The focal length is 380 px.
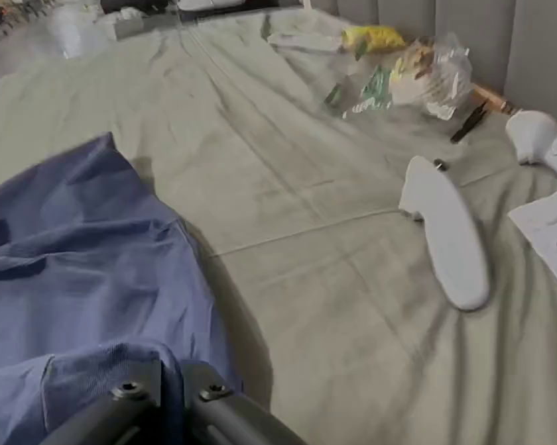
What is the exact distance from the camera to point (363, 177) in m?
0.348

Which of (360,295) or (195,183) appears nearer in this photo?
(360,295)

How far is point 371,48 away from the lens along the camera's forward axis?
58.7cm

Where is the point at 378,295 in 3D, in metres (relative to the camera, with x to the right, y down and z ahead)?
(0.070, 0.049, 0.253)

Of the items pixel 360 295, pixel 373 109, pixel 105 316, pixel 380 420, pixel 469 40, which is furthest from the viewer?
pixel 469 40

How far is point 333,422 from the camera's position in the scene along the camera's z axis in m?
0.189

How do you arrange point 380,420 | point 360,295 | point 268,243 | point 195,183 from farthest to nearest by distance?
point 195,183
point 268,243
point 360,295
point 380,420

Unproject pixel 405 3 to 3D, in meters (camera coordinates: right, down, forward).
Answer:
(0.244, -0.368, 0.574)

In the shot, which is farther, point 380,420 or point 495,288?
point 495,288

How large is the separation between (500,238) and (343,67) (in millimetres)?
364

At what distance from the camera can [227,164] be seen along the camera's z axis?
0.364m

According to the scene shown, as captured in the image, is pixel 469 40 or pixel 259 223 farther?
pixel 469 40

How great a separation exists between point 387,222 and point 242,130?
19.7 cm

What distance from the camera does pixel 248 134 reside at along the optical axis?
1.338 ft

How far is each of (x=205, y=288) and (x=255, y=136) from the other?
0.221 meters

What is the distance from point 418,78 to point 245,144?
226 mm

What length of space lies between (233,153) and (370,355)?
0.241 metres

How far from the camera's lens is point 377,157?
37.2 centimetres

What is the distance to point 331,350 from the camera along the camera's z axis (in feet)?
0.729

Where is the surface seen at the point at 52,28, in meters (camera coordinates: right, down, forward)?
(-2.789, -2.567, 3.804)

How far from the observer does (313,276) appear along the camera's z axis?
0.265m

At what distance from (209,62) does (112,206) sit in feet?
1.311

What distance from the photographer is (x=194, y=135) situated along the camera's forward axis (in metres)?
0.410
